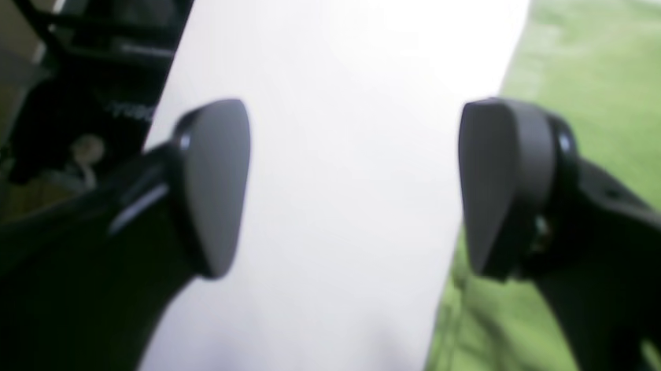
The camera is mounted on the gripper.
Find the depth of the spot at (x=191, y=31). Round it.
about 13 inches
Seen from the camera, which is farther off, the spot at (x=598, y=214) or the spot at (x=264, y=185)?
the spot at (x=264, y=185)
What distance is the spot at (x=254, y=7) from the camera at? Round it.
about 12 inches
